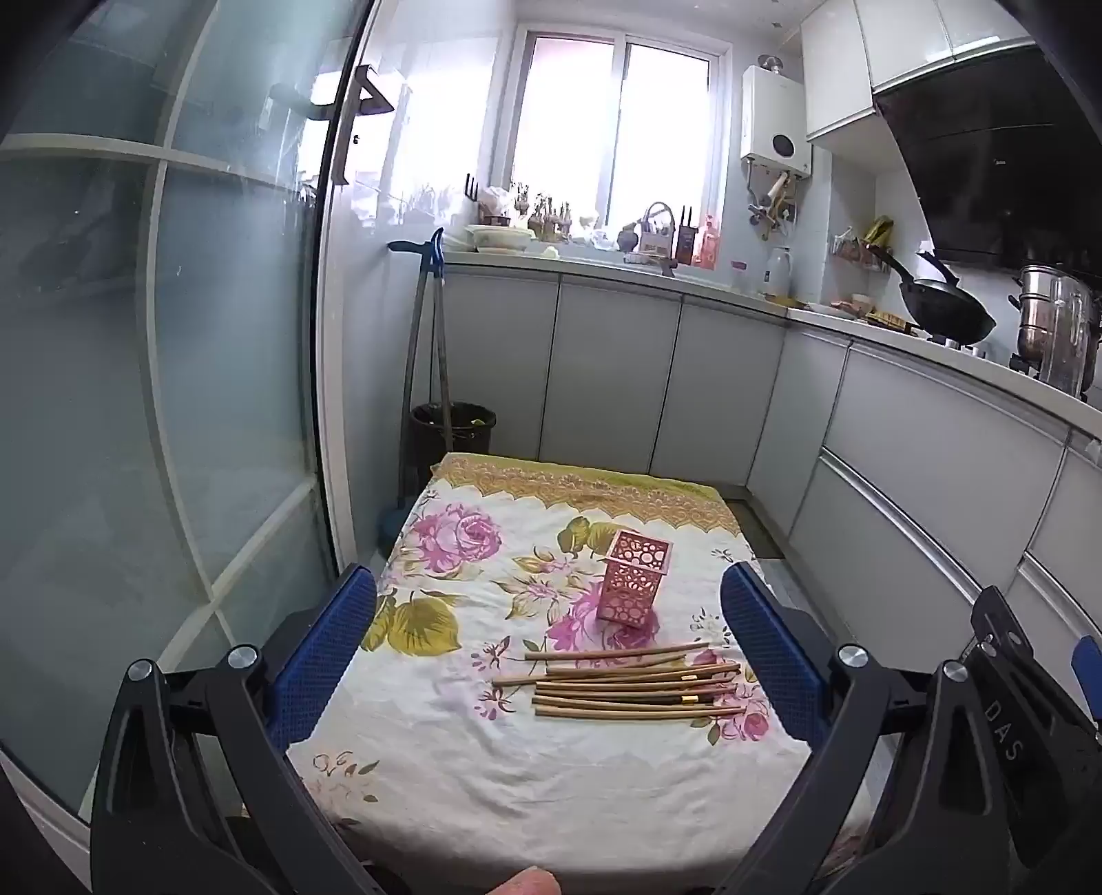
(1) Jaw opening for the pink perforated holder located at x=637, y=564?
Solution: About 6.6 cm.
(2) How much distance separates the camera from the bamboo chopstick located at x=541, y=710?
Solution: About 37.8 cm.
(3) Depth of the floral cloth located at x=472, y=787 from the viewer?
Solution: About 28.2 cm.
(4) Depth estimate for the wooden chopstick located at x=682, y=648, please.
Solution: About 48.0 cm.
(5) Estimate how far from the lens the pink perforated holder located at x=637, y=564 is.
Solution: About 48.0 cm.
